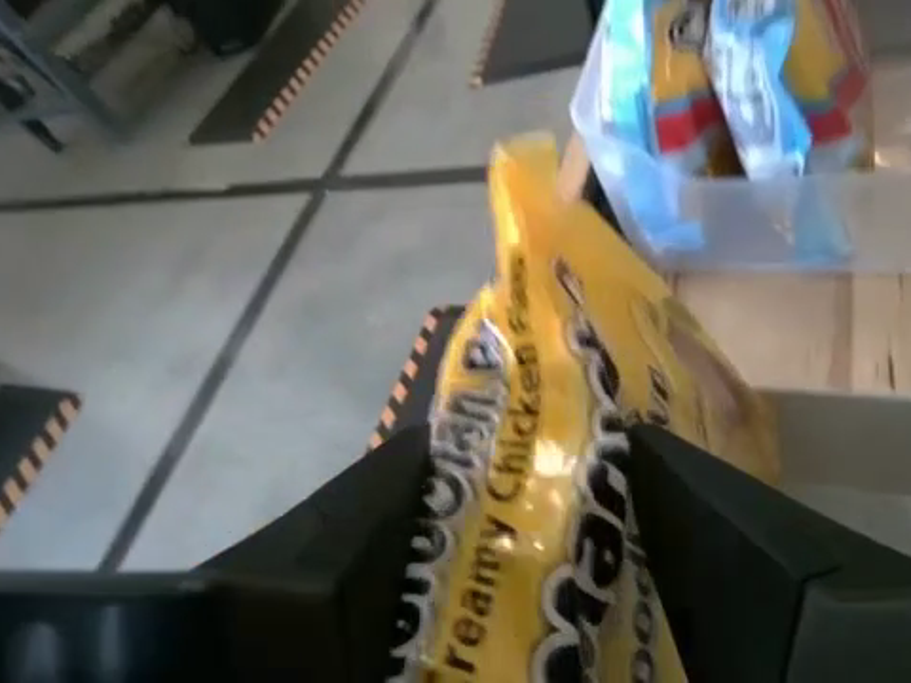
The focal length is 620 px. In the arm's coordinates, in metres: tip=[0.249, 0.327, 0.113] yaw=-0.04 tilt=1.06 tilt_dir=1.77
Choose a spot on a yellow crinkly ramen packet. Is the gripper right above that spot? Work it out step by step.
Yellow crinkly ramen packet: at (585, 482)
Where the gripper would land: (541, 454)
Offset right in the picture ≈ 0.011 m
Offset up in the picture ≈ -0.014 m
Picture right, in the arm's axes = (cos(yaw), sin(yaw)) = (cos(-0.04), sin(-0.04)) = (0.999, -0.040)
Picture up, in the arm's axes = (-sin(yaw), cos(yaw)) = (0.040, 0.999)
Move = offset right × picture right + offset up × picture up = 0.011 × (0.999, -0.040) + (-0.014) × (0.040, 0.999) = (0.010, -0.014) m
New position = tip + move = (0.249, 0.327) + (0.010, -0.014) = (0.259, 0.313) m
Distance to move = √(0.010² + (-0.014)²) = 0.017 m
Lined up (within 0.02 m)? 0.017 < 0.02, so yes
